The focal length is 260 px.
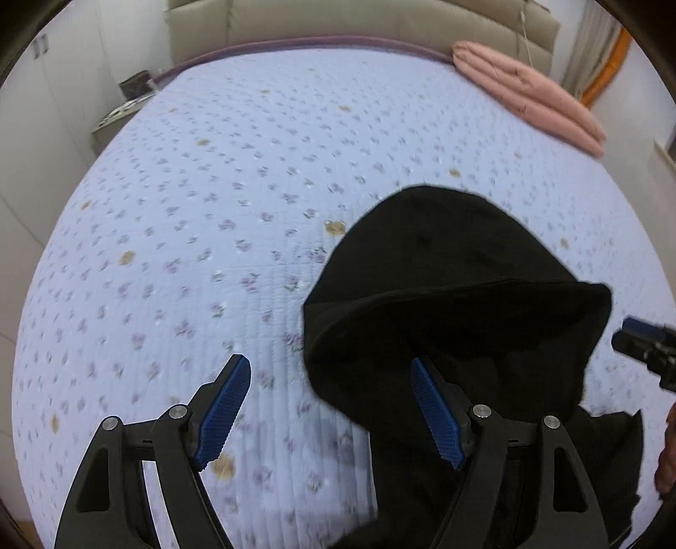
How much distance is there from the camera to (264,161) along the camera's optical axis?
29.1 centimetres

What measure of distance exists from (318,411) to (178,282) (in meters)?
0.16

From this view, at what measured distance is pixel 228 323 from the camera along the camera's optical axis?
188 mm

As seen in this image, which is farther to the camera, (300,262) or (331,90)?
(331,90)

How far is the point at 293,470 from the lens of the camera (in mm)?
139

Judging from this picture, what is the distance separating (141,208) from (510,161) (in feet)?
1.90

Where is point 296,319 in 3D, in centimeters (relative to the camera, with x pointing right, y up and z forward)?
(-2.7, -2.3, 19.2)

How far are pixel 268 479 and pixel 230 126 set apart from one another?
46.4 cm

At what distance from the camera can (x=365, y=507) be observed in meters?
0.13

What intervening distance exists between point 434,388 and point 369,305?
0.162ft

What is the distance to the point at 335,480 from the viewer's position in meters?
0.14

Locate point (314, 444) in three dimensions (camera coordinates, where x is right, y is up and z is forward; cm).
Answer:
(-1.2, -10.2, 14.9)

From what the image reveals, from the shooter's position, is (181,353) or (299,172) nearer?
(181,353)

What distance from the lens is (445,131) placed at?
36.9 centimetres

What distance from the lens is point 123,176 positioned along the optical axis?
0.29 meters

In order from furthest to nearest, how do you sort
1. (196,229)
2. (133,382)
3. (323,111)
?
(323,111)
(196,229)
(133,382)

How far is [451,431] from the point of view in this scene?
6.6cm
